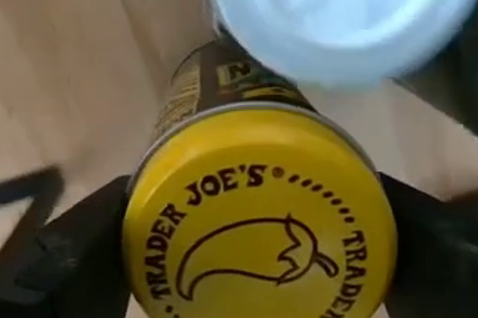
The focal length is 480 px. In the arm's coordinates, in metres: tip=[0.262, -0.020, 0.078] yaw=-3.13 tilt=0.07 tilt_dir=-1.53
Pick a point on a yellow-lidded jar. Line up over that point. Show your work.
Yellow-lidded jar: pixel (258, 250)
Spot straight below the gripper: (250, 193)
Offset right in the picture ≈ -0.001 m
Offset up in the picture ≈ 0.006 m (measured in the arm's xy plane; from this camera angle, the point appears below the landing spot)
Picture right, in the arm's axes = (cos(yaw), sin(yaw)) = (cos(-3.13), sin(-3.13)) = (-1.000, -0.012)
Picture up, in the arm's axes = (-sin(yaw), cos(yaw)) = (0.012, -1.000)
Move = offset right × picture right + offset up × picture up = -0.001 × (-1.000, -0.012) + 0.006 × (0.012, -1.000) = (0.001, -0.006) m
New position = tip + move = (0.262, -0.020) + (0.001, -0.006) = (0.263, -0.026) m
Length of the move = √(0.001² + (-0.006)²) = 0.006 m
Lined up before moving (within 0.02 m)? 0.006 < 0.02, so yes
